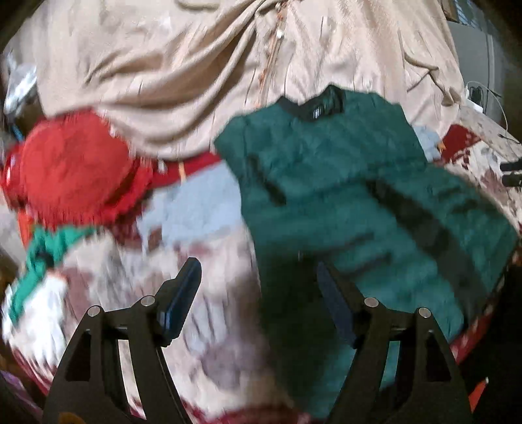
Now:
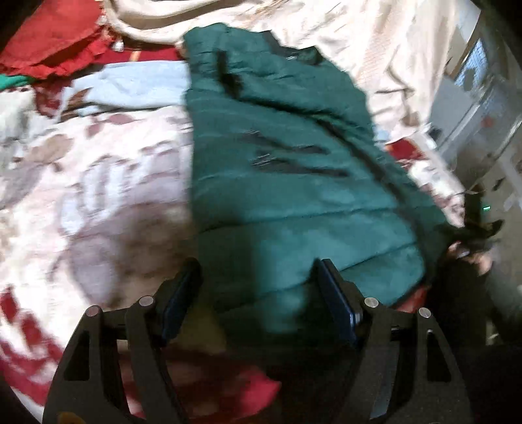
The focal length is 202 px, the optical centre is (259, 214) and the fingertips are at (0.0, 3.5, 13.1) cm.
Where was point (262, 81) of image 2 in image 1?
[300, 172]
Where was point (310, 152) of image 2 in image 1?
[357, 247]
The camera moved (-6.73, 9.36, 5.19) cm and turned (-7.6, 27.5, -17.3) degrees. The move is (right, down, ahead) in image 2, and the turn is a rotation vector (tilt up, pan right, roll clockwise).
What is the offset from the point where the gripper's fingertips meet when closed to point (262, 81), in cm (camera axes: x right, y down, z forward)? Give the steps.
In image 1: (300, 172)
Lens distortion: too large to triangulate
Depth by eye ≈ 25.4 cm
Right of the camera ≈ 0.5 cm
Down from the camera ≈ -20.0 cm
Offset = (right, down, depth) - fingertips = (0.5, -20.0, 25.4) - (0.0, 3.5, 13.1) = (0.5, -23.5, 12.3) cm
Between the fingers? no
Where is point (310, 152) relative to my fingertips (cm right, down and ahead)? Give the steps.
In image 1: (357, 247)
Lens distortion: too large to triangulate
Depth by eye ≈ 21.0 cm
Right of the camera ≈ 5.6 cm
Down from the camera ≈ -6.8 cm
Offset = (right, down, depth) - fingertips = (5.6, -6.8, 21.0) - (0.0, 3.5, 13.1) = (5.6, -10.3, 7.9) cm
Between the fingers? no
